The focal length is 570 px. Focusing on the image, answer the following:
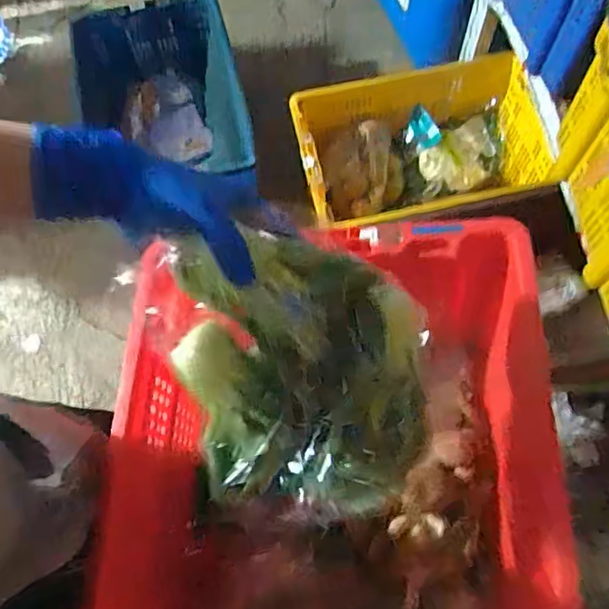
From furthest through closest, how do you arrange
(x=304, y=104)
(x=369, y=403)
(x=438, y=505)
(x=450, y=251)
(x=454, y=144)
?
(x=454, y=144) → (x=304, y=104) → (x=438, y=505) → (x=450, y=251) → (x=369, y=403)

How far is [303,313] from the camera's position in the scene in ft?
1.476

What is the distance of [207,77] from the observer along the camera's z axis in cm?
170.4

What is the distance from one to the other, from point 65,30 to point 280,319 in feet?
7.000

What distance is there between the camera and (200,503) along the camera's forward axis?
68.3 cm

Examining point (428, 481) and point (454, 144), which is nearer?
point (428, 481)

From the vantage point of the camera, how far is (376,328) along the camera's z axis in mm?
453

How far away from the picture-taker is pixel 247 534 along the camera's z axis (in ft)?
2.176

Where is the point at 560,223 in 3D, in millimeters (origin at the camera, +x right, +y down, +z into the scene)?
(630, -199, 1407)

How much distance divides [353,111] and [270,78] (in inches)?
28.90

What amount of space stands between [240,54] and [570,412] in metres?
1.718

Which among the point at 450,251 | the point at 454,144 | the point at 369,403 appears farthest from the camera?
the point at 454,144

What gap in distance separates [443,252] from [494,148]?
1.216 meters

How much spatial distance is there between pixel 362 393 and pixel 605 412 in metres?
0.890

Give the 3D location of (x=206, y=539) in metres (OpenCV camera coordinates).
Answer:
(-0.114, 0.274, 0.666)

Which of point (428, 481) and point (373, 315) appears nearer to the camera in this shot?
point (373, 315)

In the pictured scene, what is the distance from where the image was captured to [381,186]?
1552 millimetres

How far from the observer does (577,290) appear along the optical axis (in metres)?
1.503

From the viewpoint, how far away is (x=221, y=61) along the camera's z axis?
1685mm

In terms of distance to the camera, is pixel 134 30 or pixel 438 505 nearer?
pixel 438 505

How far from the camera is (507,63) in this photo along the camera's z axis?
148.7 cm

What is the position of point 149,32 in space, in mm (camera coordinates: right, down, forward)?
(-449, -787, 1654)

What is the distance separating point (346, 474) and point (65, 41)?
2.194 metres
